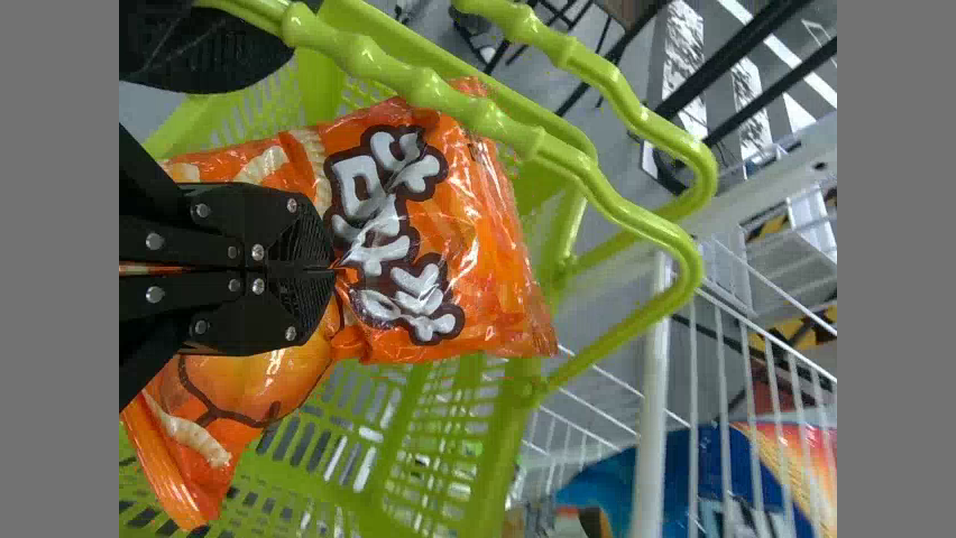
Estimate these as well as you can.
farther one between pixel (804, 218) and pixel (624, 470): Pixel (804, 218).
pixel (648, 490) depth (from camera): 20.1 cm.
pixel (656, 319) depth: 19.7 cm.
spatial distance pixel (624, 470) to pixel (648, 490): 18.7 cm.
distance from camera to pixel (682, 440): 33.1 cm.
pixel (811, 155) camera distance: 21.8 cm.
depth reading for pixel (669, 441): 33.7 cm.
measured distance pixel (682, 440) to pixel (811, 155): 21.9 cm.
